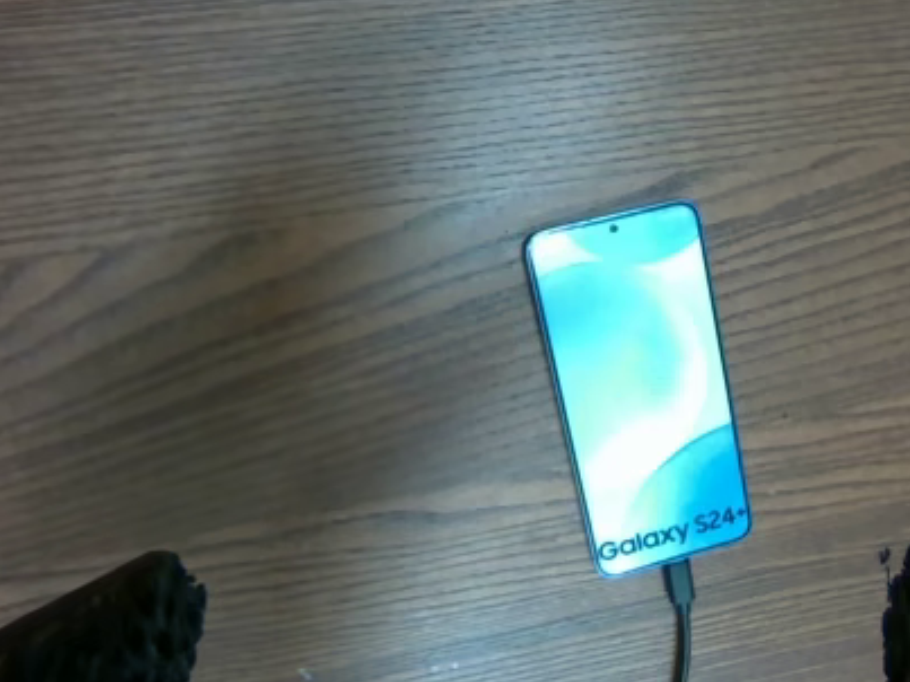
Are the gripper and the phone located at (617,265) aligned to within 3 centimetres?
(A) No (B) Yes
Answer:
A
Report the distance the phone located at (617,265) lies ahead of the fingertips along the gripper's heading.
(A) 6.7 centimetres (B) 12.0 centimetres (C) 21.7 centimetres
Answer:
C
